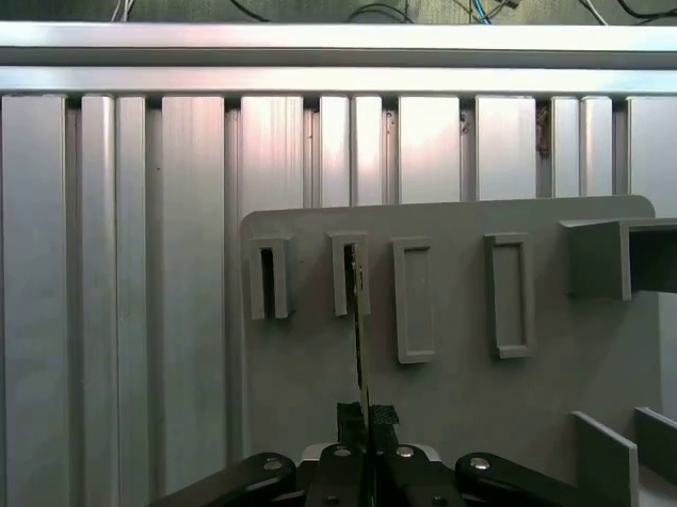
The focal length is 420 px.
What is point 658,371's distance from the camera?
209 millimetres

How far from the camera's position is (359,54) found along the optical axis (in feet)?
0.703

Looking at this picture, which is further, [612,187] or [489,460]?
[612,187]

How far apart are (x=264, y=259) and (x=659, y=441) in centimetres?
20.0

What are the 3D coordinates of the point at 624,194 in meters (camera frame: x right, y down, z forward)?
(0.148, -0.031, 0.218)

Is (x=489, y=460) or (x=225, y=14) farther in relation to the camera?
(x=225, y=14)

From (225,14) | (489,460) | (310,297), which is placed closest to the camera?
(489,460)

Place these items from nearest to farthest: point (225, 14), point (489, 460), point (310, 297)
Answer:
point (489, 460), point (310, 297), point (225, 14)

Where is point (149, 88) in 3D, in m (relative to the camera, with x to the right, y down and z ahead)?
(-0.095, -0.083, 0.212)

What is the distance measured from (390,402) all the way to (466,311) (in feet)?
0.189

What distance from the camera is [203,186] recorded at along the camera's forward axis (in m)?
0.212

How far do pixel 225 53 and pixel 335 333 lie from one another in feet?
0.494

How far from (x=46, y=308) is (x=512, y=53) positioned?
0.269 meters

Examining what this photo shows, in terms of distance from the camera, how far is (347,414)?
14.5 centimetres

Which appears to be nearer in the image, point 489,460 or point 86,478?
point 489,460

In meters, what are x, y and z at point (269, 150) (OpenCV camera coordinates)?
(-0.035, -0.052, 0.213)

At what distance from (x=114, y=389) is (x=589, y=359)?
23.8 cm

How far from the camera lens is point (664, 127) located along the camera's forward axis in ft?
0.714

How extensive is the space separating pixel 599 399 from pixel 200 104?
0.248m

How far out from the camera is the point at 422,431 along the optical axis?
0.674ft

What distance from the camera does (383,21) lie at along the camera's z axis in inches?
41.20

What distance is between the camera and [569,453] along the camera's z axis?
207 mm

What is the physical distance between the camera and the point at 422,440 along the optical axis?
0.674ft
